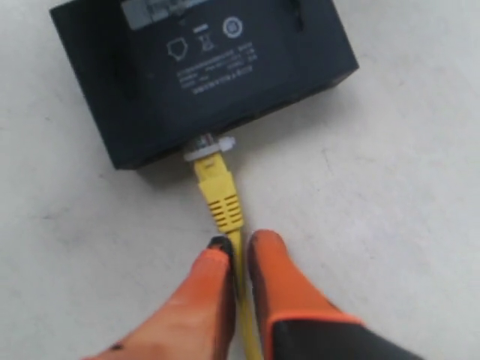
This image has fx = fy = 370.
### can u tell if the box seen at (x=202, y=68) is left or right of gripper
Left

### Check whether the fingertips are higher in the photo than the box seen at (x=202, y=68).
No

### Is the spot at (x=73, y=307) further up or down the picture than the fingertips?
Down

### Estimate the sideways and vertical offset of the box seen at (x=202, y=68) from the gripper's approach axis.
1.2 cm left, 6.2 cm up

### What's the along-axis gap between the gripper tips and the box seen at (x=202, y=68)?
0.9 cm

